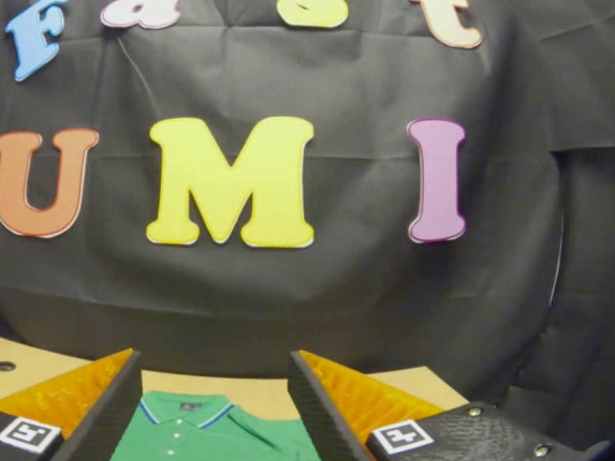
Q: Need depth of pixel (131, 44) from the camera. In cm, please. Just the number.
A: 66.3
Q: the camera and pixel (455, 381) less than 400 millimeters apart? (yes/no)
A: no
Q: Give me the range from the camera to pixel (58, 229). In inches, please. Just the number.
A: 24.5
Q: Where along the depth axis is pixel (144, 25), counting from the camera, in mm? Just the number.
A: 674
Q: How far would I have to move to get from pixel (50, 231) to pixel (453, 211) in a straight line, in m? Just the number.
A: 0.929
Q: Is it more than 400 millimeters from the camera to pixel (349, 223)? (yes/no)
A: yes
